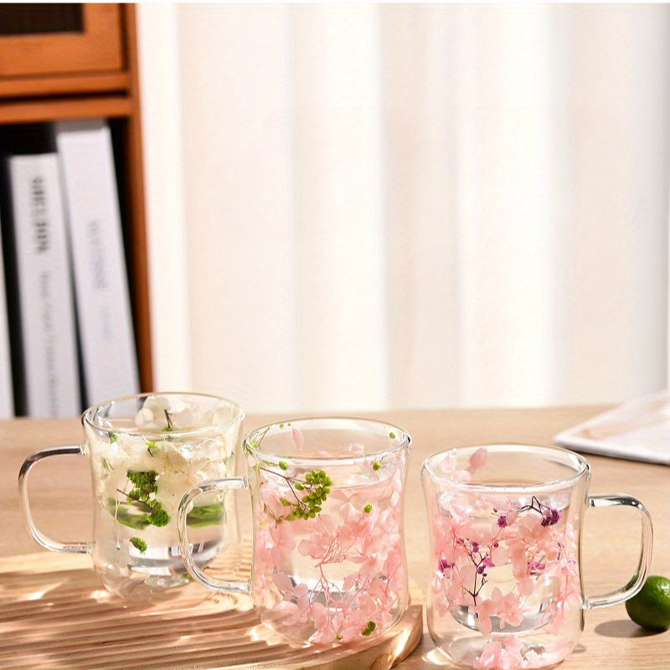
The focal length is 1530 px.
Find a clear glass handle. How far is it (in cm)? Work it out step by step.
Pixel: (184, 537)
Opposite edges: (203, 481), (213, 590)
Size in pixels = √((213 − 203)² + (590 − 481)²) = 109 px
Real size ≈ 5.3 cm
Depth = focal length × real size ÷ size in pixels = 1530 × 5.3 ÷ 109 = 74.4 cm
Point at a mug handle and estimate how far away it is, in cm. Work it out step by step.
Pixel: (643, 552)
Opposite edges: (618, 604), (630, 496)
Size in pixels = √((630 − 618)² + (604 − 496)²) = 109 px
Real size ≈ 5.3 cm
Depth = focal length × real size ÷ size in pixels = 1530 × 5.3 ÷ 109 = 74.4 cm
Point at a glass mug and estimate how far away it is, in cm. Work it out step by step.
Pixel: (321, 527)
Opposite edges: (319, 418), (322, 642)
Size in pixels = √((322 − 319)² + (642 − 418)²) = 224 px
Real size ≈ 10.7 cm
Depth = focal length × real size ÷ size in pixels = 1530 × 10.7 ÷ 224 = 73.1 cm
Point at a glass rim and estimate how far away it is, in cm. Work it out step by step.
Pixel: (513, 449)
Opposite edges: (421, 467), (590, 467)
Size in pixels = 590 − 421 = 169 px
Real size ≈ 8.2 cm
Depth = focal length × real size ÷ size in pixels = 1530 × 8.2 ÷ 169 = 74.2 cm
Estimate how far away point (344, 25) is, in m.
1.718
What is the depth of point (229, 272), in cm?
178.6
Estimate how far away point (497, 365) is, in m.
1.856
